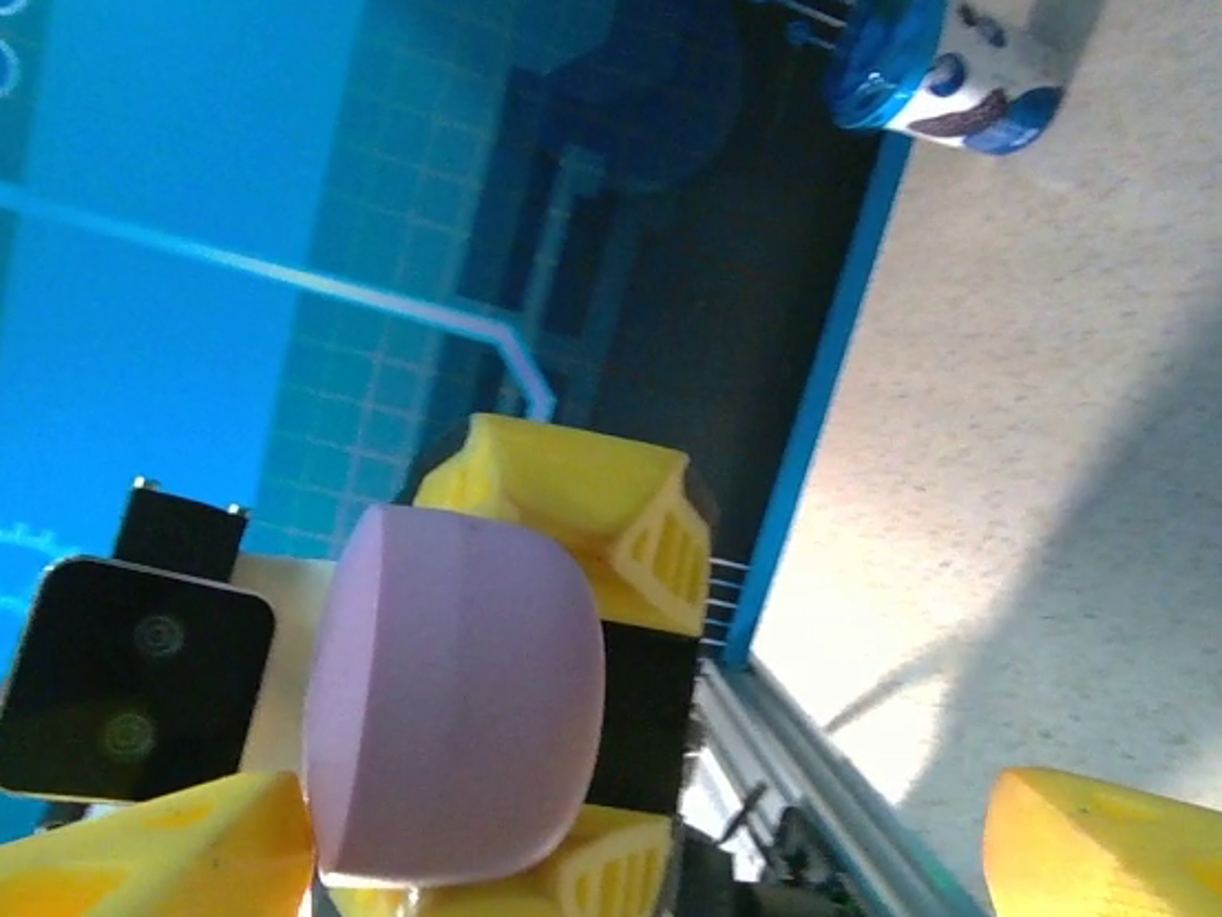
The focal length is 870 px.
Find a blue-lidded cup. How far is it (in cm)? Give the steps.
Pixel: (926, 65)
Edges: (841, 33), (1059, 71)
Size in the image = sqrt((1059 - 841)**2 + (71 - 33)**2) = 221 px
Real size ~ 12.5 cm
Distance from the camera = focal length * real size / size in the image = 870 * 12.5 / 221 = 49.2 cm
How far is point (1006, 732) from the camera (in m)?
0.408
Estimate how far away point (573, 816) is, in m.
0.086
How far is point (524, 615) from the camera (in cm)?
8.2
